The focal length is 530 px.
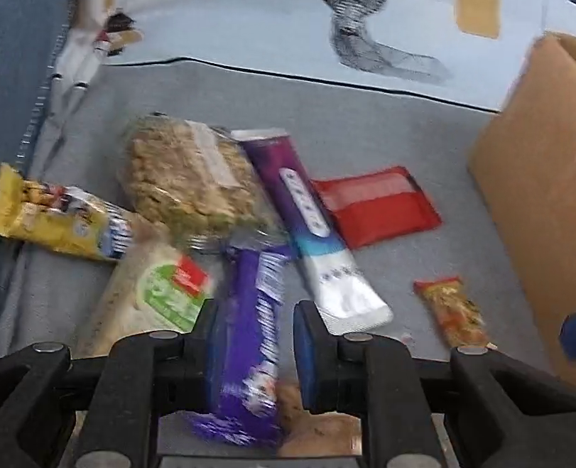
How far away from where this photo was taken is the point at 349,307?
0.291 m

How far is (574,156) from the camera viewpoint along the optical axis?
289mm

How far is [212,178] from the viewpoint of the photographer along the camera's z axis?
11.43 inches

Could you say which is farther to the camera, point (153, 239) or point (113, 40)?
point (113, 40)

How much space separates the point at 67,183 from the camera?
1.007ft

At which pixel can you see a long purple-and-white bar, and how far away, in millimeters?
[312, 236], 313 millimeters

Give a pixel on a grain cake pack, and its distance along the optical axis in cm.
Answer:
[190, 179], 28.0 cm

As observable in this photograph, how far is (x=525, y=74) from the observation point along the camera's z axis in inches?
13.26

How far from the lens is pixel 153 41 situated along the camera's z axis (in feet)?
1.415

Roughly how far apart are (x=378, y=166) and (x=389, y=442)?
1.070ft

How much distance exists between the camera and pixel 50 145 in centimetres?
31.3

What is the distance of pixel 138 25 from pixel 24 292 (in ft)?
0.990

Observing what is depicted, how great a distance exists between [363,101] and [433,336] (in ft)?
0.711

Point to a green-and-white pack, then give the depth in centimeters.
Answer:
(156,300), 23.3 centimeters

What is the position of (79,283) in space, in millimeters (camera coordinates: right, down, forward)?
(-109, 28, 262)

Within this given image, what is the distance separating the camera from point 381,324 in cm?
29.3

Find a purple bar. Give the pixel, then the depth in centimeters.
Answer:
(250, 334), 24.5 centimeters

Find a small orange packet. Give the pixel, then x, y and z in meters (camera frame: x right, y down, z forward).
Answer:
[454, 309], at (0.097, 0.045, 0.297)

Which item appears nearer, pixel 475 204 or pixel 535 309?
pixel 535 309

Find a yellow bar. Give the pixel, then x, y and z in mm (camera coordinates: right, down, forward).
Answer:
(56, 221), at (-116, -5, 247)

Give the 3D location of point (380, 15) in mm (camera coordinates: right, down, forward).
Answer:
(99, -227, 515)

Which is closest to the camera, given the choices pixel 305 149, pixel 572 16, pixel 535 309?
pixel 535 309

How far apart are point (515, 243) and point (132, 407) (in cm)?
32.9
